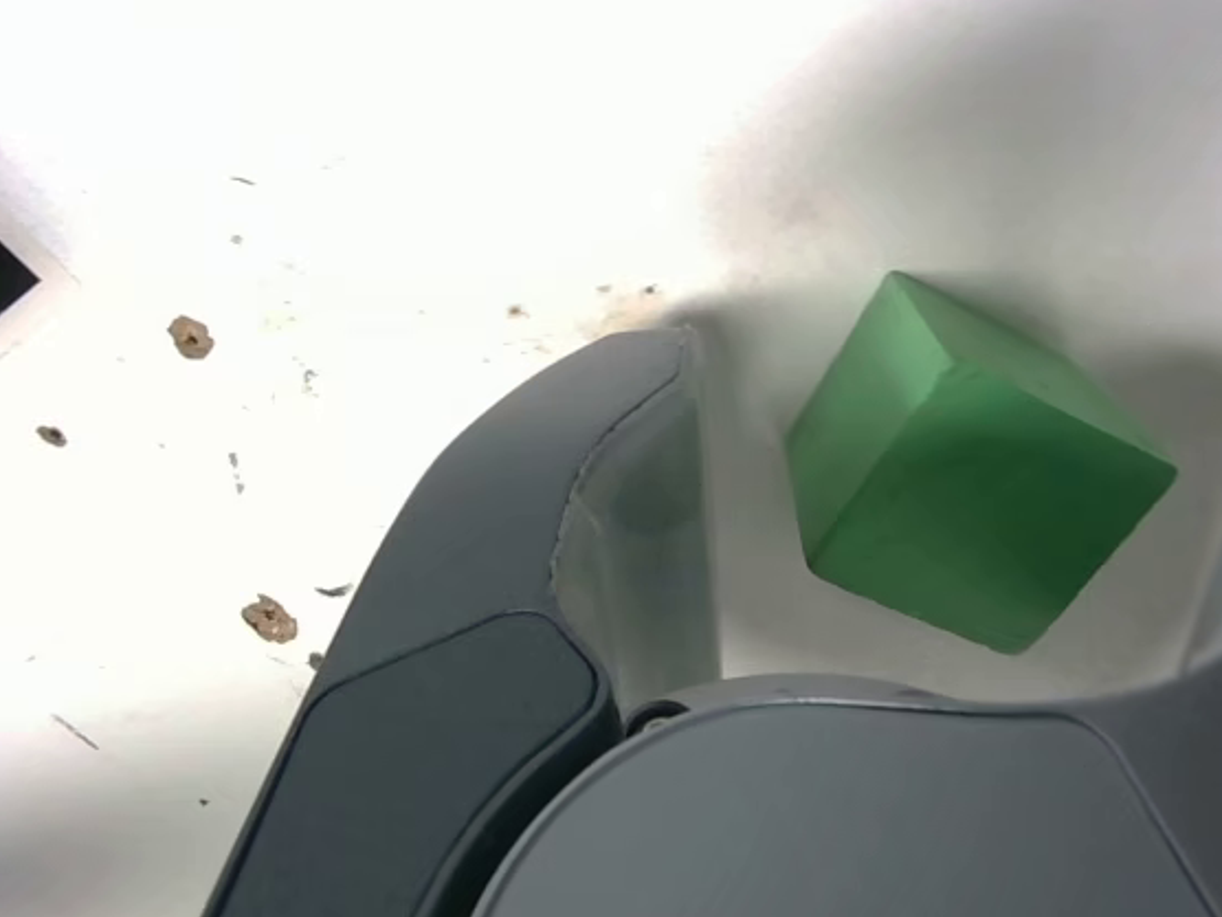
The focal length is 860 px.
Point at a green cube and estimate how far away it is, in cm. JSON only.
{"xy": [968, 471], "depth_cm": 11.9}
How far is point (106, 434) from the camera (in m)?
0.164
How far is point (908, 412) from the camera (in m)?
0.116
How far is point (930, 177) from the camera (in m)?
0.141
